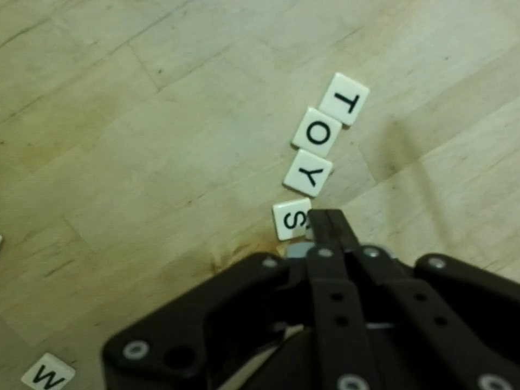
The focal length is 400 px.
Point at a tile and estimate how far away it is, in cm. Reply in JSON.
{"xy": [345, 96], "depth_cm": 18.0}
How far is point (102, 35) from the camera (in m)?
0.16
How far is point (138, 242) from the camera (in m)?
0.19
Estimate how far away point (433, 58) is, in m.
0.19
